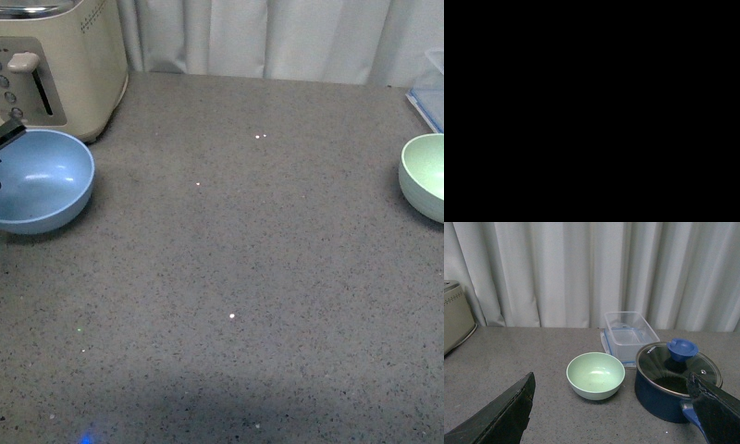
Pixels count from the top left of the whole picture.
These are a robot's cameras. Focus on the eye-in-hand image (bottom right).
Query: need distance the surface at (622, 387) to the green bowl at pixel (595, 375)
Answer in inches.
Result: ~2.9 inches.
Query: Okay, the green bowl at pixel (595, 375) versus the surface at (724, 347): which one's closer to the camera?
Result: The green bowl at pixel (595, 375).
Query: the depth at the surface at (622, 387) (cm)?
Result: ~45.4 centimetres.
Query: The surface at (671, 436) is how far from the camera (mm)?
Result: ~347 millimetres.
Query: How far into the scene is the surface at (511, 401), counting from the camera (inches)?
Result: ~3.0 inches.
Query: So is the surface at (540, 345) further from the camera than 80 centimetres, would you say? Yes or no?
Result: No.
